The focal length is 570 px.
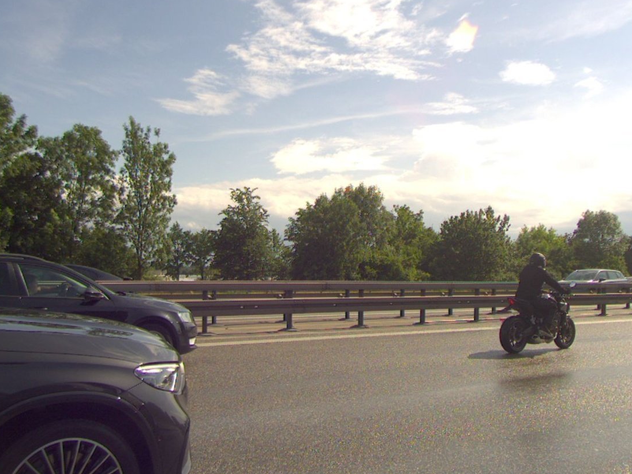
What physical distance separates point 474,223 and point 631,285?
32284 millimetres

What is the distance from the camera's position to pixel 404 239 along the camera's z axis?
6095 centimetres

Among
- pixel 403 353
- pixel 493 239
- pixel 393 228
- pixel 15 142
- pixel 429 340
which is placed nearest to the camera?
pixel 403 353

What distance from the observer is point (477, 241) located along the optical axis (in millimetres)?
51409

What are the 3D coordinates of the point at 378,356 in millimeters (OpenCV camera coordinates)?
(941, 1730, 8573)

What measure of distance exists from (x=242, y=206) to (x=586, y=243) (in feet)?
138

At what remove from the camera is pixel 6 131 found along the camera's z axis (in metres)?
31.9

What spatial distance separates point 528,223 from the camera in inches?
3140

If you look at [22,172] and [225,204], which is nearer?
[22,172]

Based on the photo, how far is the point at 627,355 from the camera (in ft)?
31.8

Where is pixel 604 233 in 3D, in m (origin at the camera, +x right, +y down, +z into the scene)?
(33.47, -0.31, 68.95)

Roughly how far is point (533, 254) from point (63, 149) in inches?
1865

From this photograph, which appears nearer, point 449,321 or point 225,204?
point 449,321

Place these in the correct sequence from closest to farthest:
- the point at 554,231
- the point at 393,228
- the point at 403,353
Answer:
the point at 403,353 < the point at 393,228 < the point at 554,231

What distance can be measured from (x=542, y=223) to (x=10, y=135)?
2529 inches

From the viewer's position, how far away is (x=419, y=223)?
66.2 m

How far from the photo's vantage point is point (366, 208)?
165ft

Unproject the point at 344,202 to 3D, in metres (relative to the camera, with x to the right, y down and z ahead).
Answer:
(2.19, -2.55, 44.41)

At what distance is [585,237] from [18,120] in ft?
196

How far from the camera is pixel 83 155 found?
37.9 metres

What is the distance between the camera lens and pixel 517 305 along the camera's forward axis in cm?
980

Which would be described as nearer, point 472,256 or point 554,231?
point 472,256

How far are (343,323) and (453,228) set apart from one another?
4141cm
